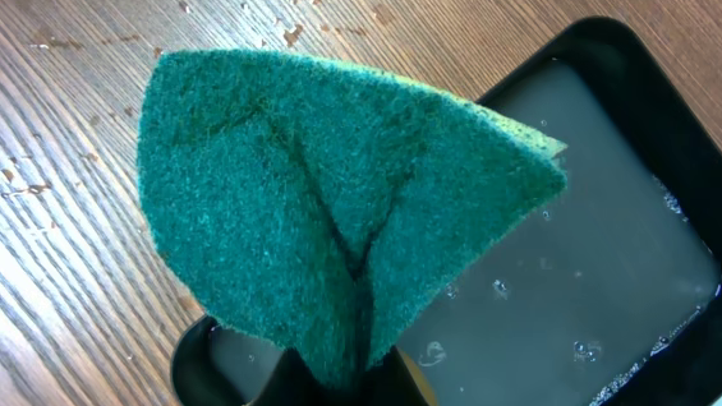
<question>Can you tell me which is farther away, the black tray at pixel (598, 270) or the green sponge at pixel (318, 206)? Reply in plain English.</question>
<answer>Out of the black tray at pixel (598, 270) and the green sponge at pixel (318, 206), the one further from the camera is the black tray.</answer>
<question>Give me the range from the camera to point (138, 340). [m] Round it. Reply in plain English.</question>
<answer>The range from the camera to point (138, 340) is 0.21 m.</answer>
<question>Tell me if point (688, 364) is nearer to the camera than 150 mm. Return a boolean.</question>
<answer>False</answer>
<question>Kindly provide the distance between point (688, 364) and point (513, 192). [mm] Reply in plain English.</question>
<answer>The actual distance between point (688, 364) and point (513, 192) is close to 236 mm.</answer>
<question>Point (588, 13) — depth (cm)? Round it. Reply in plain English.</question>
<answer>Point (588, 13) lies at roughly 24 cm from the camera.</answer>
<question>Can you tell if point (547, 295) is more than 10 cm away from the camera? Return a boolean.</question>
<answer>True</answer>
